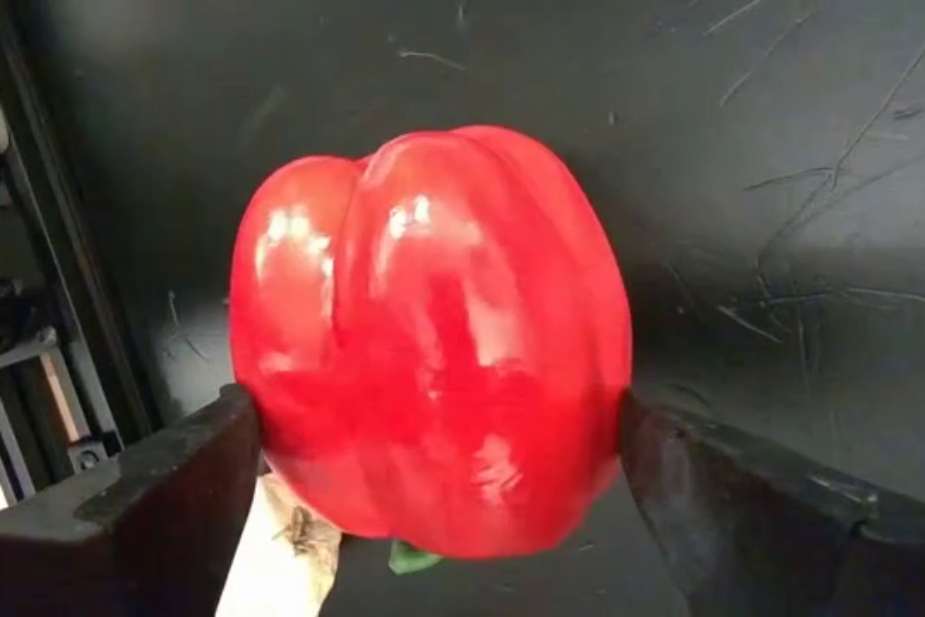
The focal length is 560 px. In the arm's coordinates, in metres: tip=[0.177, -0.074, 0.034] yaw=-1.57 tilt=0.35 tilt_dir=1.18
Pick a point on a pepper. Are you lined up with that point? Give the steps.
Pepper: pixel (429, 343)
Spot straight below the gripper: (443, 410)
Error right in the image ≈ 0.001 m
Error up in the image ≈ 0.017 m
Image right, in the arm's axes = (cos(yaw), sin(yaw)) = (cos(-1.57), sin(-1.57)) = (0.001, -1.000)
Image up, in the arm's axes = (-sin(yaw), cos(yaw)) = (1.000, 0.001)
Move = error right × image right + error up × image up = 0.001 × (0.001, -1.000) + 0.017 × (1.000, 0.001) = (0.017, -0.001) m
Goal = tip + move = (0.177, -0.074) + (0.017, -0.001) = (0.194, -0.075) m
Distance to move = √(0.017² + (-0.001)²) = 0.017 m
Lined up (within 0.02 m)? 0.017 < 0.02, so yes
